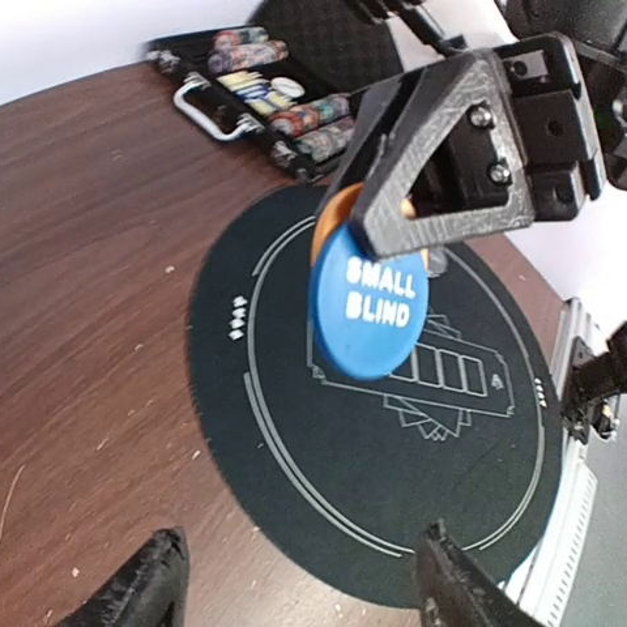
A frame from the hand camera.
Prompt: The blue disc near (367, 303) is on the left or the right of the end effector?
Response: Right.

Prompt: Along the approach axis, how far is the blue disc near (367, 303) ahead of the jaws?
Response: 1.9 inches.

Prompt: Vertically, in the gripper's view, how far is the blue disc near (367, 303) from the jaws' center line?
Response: Up 1.7 inches.

